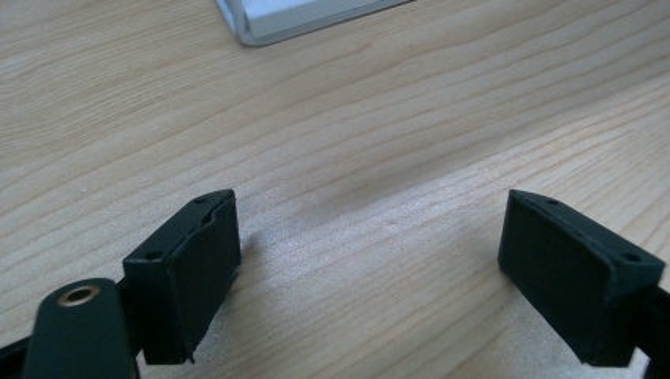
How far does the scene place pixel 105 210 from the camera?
11.3 cm

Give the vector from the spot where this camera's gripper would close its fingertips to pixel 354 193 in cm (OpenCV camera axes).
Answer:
(-0.3, -0.6, 0.2)

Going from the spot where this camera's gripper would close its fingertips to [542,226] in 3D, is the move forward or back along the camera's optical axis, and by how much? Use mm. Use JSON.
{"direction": "back", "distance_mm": 39}

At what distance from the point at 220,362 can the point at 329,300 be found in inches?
1.31

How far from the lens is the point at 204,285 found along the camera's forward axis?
73 millimetres

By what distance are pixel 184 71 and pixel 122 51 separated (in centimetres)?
3.3

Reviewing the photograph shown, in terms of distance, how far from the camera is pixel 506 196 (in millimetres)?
114

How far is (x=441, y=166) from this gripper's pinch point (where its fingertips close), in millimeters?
32

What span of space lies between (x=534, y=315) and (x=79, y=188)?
15.0 cm

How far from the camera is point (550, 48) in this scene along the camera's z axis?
0.485 feet

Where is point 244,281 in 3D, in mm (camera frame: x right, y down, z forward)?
(-27, 27, 102)

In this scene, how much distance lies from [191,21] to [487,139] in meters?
0.139

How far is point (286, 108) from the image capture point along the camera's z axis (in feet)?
0.435

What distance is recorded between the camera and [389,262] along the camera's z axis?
104 millimetres

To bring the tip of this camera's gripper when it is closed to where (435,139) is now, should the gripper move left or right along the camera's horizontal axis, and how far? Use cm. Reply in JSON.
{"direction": "right", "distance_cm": 2.7}

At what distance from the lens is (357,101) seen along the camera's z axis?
13.4 centimetres

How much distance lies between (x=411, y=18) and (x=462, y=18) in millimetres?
23

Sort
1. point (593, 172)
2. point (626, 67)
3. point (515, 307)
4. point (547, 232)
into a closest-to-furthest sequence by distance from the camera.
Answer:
point (547, 232) < point (515, 307) < point (593, 172) < point (626, 67)

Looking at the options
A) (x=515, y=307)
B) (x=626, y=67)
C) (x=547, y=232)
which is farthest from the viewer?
(x=626, y=67)

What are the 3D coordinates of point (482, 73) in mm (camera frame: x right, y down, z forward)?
(61, -48, 141)

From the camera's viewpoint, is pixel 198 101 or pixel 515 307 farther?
pixel 198 101

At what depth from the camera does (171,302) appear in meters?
0.062

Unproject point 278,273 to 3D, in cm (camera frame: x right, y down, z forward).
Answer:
(-1.7, 2.5, 10.3)

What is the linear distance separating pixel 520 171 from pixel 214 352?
113 mm

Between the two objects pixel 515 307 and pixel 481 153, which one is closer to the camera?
pixel 515 307

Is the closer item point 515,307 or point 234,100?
point 515,307

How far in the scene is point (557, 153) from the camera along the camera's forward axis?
122mm
